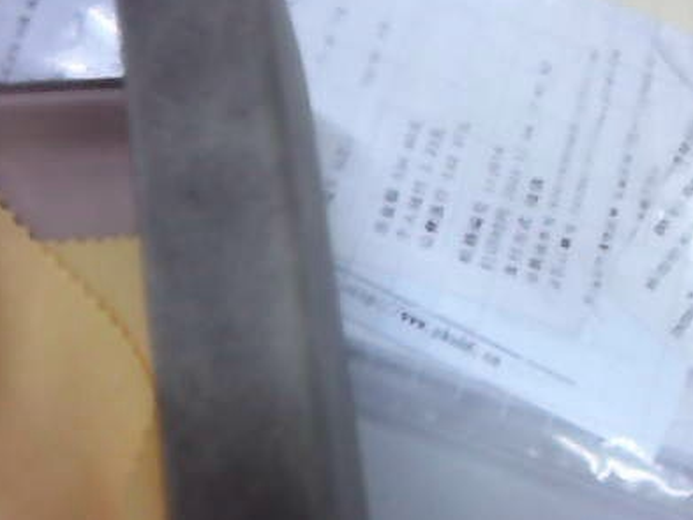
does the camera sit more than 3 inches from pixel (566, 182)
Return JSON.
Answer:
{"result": true}
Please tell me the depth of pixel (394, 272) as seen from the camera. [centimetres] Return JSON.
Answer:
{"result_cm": 17.1}
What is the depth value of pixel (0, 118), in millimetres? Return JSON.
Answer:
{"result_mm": 159}
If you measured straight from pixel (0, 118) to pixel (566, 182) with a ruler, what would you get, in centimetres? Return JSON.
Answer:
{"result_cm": 11.8}
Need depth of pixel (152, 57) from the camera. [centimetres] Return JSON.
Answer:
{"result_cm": 9.6}
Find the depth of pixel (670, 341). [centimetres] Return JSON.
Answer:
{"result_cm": 17.4}
